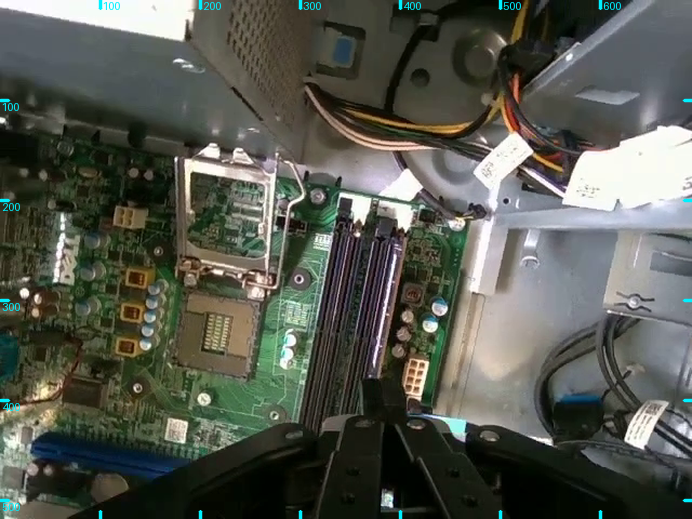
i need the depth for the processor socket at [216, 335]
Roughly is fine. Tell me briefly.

About 0.23m from the camera.

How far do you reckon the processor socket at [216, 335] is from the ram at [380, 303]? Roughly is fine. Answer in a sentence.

It's about 0.09m.

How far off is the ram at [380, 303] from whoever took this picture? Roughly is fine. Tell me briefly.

0.22m, roughly.

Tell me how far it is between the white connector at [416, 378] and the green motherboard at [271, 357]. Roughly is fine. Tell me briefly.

Around 0.08m.

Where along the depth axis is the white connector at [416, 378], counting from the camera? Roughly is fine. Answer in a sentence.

It's about 0.22m away.

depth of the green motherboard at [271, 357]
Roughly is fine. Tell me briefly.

Roughly 0.23m.

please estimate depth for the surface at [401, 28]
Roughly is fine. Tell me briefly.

About 0.22m.

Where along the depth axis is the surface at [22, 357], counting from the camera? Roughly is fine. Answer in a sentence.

Its depth is about 0.23m.

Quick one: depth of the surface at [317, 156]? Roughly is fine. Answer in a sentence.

I'd estimate 0.23m.

